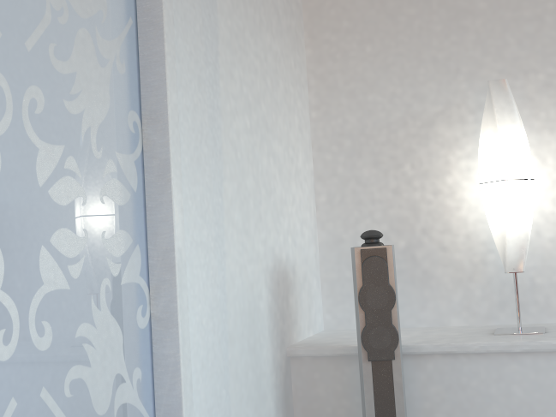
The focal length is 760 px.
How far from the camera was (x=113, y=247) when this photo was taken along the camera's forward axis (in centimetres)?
250

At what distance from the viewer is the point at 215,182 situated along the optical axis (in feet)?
10.1

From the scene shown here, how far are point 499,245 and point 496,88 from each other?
2.54ft

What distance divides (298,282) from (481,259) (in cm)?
99

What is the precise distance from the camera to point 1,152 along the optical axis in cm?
202

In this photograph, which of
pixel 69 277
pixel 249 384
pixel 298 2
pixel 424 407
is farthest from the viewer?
pixel 298 2

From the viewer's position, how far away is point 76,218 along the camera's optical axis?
7.61 ft

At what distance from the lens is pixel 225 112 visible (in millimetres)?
3221

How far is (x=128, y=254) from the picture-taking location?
8.47 feet

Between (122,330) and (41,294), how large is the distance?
0.43 meters

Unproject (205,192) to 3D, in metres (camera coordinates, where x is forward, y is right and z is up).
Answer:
(2.97, -0.28, 0.06)

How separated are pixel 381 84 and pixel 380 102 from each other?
0.10m

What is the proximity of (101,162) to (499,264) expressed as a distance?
2368 mm

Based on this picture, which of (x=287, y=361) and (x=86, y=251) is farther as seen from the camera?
(x=287, y=361)

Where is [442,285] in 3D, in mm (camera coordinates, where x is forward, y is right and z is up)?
(4103, 891, -417)

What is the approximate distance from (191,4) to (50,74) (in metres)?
0.90

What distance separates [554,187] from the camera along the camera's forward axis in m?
3.92

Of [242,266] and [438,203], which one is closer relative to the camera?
[242,266]

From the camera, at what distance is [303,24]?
174 inches

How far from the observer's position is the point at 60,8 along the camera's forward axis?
7.58 ft

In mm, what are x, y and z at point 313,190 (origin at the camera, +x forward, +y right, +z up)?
(4349, 207, 104)

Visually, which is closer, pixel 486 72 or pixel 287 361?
pixel 287 361

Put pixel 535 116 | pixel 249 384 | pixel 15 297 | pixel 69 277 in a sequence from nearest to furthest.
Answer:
pixel 15 297 → pixel 69 277 → pixel 249 384 → pixel 535 116
